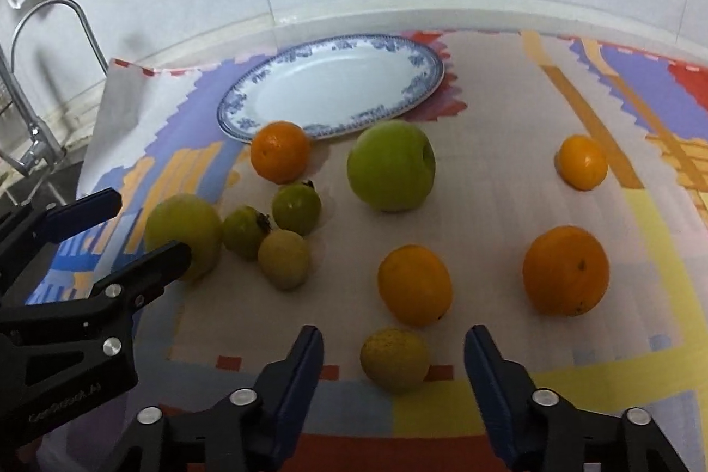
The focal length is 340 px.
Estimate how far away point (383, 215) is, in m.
0.191
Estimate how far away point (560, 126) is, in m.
0.234
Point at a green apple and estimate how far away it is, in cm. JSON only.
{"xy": [391, 164], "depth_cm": 16.0}
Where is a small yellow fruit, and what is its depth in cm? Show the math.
Pixel: (394, 357)
Edges: (360, 353), (429, 368)
Size in the image = √((429 - 360)² + (368 - 353)²) = 71 px
True size ≈ 2.8 cm
Depth = focal length × true size / size in the image = 340 × 2.8 / 71 = 13.4 cm
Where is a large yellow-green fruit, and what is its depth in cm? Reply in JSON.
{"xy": [185, 232], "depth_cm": 14.9}
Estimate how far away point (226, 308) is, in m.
0.162
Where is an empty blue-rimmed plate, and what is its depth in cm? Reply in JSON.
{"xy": [334, 91], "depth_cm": 28.5}
